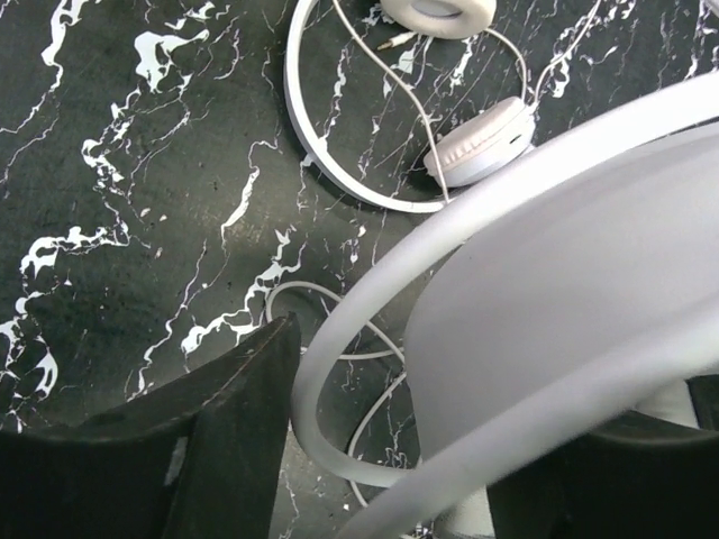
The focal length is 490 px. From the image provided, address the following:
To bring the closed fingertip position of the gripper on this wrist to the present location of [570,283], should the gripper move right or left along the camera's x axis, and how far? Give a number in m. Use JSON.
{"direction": "right", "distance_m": 0.032}

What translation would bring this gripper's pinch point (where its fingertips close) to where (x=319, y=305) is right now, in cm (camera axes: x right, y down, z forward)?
(-3.6, 0.9, 22.4)

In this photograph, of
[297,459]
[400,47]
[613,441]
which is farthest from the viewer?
[400,47]

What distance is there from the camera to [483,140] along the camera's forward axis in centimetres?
33.7

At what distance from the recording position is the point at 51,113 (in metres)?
0.315

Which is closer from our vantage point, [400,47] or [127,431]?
[127,431]

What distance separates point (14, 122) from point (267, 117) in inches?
6.15

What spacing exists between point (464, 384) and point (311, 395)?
45mm

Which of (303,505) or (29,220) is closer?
(29,220)

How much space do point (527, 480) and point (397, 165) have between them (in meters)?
0.334

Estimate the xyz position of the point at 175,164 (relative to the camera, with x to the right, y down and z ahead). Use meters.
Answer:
(-0.125, -0.072, 0.339)

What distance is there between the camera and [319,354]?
0.114 m

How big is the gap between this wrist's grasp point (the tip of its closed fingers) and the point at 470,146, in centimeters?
22.9

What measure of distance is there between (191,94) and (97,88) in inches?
2.27

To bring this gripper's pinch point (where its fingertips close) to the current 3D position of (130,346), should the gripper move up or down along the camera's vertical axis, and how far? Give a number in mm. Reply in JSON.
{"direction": "down", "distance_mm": 32}

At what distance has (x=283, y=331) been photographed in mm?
136

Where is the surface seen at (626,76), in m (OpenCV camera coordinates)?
(0.271, -0.196, 0.476)

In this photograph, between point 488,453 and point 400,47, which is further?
point 400,47

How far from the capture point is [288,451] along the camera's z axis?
14.42 inches

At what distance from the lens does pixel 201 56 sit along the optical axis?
344mm

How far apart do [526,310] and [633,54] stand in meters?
0.516

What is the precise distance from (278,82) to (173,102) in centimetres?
7.5

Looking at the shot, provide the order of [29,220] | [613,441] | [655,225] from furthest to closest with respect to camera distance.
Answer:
[29,220] → [655,225] → [613,441]

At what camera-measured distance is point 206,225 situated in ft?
1.136

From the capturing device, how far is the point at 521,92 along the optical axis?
0.431 m

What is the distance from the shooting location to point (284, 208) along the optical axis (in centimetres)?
36.4

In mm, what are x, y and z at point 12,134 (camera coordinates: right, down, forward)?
(-213, -83, 308)
